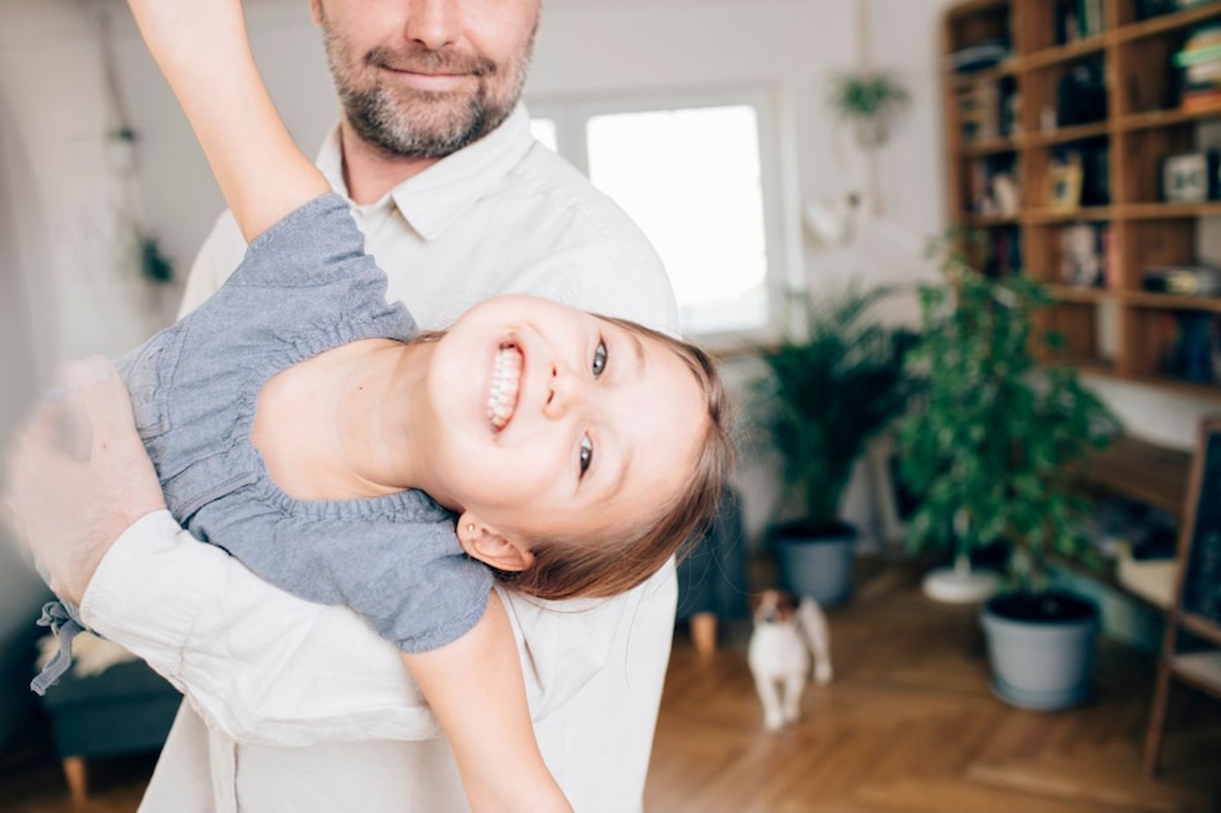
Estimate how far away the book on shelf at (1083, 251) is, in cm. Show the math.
Edge pixels: (1086, 222), (1086, 287)
Real size ≈ 24.2 cm
Size in pixels = 287 − 222 = 65 px
Focal length ≈ 1100 px
Depth = focal length × real size ÷ size in pixels = 1100 × 24.2 ÷ 65 = 409.5 cm
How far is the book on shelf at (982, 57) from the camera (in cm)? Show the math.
Edge pixels: (949, 66), (1009, 48)
Real size ≈ 25.8 cm
Size in pixels = √((1009 − 949)² + (66 − 48)²) = 63 px
Depth = focal length × real size ÷ size in pixels = 1100 × 25.8 ÷ 63 = 450.5 cm
